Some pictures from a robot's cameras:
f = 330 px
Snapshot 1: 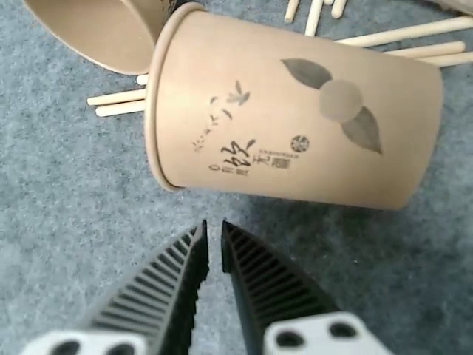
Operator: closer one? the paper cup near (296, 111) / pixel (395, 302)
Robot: The paper cup near (296, 111)
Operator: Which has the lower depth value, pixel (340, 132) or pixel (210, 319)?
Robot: Pixel (340, 132)
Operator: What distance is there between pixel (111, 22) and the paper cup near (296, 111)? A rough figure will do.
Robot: 14cm
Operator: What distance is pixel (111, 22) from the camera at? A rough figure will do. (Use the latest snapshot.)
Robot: 18cm
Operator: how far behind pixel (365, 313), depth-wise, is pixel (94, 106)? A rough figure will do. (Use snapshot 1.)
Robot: 6cm
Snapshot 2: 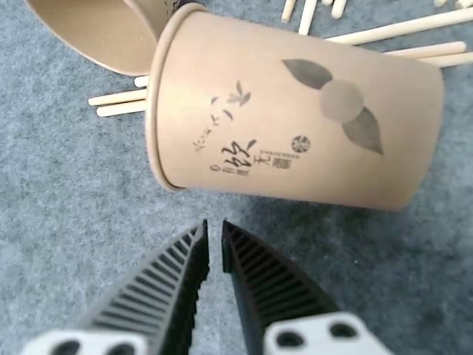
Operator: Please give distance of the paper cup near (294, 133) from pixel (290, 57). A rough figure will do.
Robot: 2cm
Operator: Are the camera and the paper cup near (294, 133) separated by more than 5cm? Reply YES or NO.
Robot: YES
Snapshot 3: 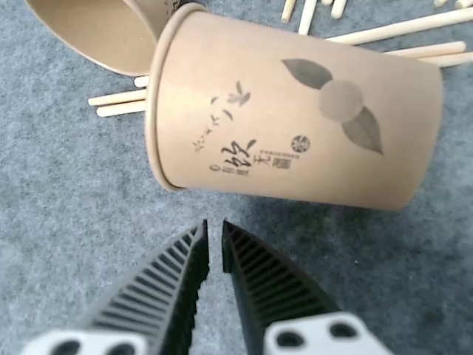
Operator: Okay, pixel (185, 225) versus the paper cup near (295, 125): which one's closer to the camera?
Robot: The paper cup near (295, 125)
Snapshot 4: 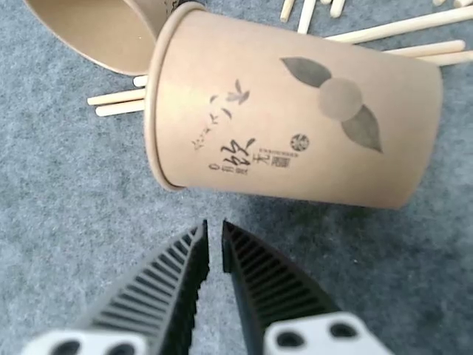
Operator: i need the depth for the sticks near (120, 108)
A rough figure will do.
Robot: 18cm
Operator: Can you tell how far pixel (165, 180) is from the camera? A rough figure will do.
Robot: 11cm
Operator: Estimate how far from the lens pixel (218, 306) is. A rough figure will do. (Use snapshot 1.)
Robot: 14cm
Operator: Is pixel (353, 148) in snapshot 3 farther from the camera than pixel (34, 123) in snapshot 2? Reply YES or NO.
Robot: NO
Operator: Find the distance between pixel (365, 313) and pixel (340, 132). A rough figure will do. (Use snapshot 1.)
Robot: 8cm
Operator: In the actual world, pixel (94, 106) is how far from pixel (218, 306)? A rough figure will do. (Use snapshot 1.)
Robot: 13cm
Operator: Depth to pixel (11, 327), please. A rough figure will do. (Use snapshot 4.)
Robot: 17cm
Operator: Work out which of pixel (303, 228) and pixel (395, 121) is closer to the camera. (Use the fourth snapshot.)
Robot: Pixel (395, 121)
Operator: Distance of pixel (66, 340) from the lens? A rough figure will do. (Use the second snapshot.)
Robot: 7cm
